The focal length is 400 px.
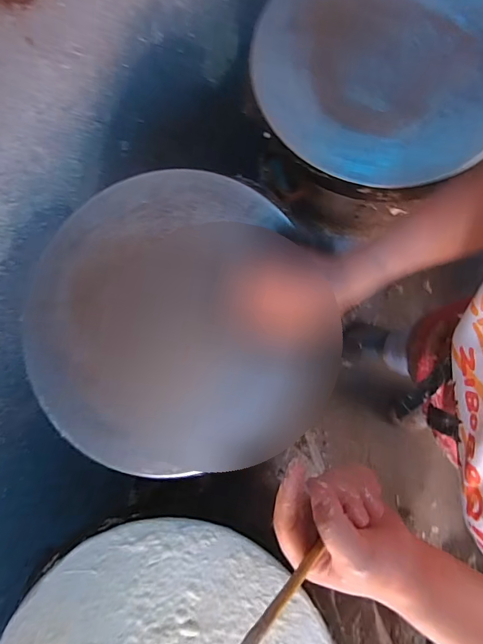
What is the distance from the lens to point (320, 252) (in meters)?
0.423

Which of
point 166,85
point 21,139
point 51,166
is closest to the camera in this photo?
point 21,139

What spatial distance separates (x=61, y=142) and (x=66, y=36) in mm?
155

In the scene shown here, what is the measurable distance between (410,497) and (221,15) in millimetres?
1451

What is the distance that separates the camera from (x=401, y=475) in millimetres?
1297

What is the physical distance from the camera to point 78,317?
527 millimetres

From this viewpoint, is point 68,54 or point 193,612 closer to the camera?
point 193,612

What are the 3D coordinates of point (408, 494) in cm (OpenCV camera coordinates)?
(56.1, 53.5, 129.0)

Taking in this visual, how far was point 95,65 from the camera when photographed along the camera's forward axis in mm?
652

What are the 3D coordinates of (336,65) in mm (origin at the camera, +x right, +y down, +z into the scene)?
(135, -358, 486)

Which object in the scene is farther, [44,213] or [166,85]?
[166,85]

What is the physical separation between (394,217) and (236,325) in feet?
1.143

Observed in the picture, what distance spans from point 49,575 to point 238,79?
0.991 m

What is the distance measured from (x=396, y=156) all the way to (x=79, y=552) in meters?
0.605

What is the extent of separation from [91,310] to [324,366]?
0.958ft

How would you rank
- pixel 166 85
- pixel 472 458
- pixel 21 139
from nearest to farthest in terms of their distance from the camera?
pixel 472 458, pixel 21 139, pixel 166 85

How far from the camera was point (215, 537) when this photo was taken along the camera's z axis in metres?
0.488

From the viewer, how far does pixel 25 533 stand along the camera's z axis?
76.3 centimetres

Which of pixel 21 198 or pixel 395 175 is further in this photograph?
pixel 21 198

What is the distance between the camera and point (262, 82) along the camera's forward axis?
51.0 cm

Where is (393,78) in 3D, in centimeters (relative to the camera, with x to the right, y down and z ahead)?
(21.4, -34.0, 47.7)

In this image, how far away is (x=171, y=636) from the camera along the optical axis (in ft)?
1.602

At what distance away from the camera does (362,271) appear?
1.335 ft
